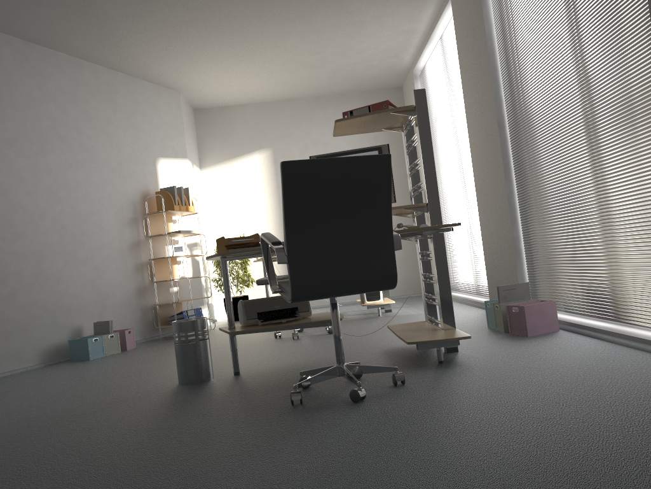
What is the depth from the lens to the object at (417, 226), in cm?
319.9
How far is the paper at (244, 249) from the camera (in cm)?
359.7
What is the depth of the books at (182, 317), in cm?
636.9
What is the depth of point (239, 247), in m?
3.568
